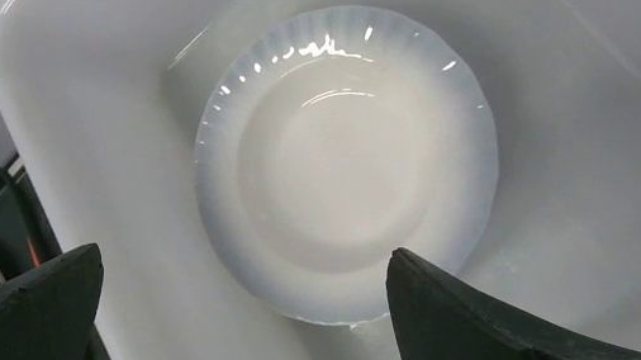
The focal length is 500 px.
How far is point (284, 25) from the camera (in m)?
0.305
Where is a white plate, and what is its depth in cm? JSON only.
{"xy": [345, 148], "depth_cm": 32.1}
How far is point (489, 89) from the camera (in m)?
0.282
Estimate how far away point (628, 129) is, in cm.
24.9
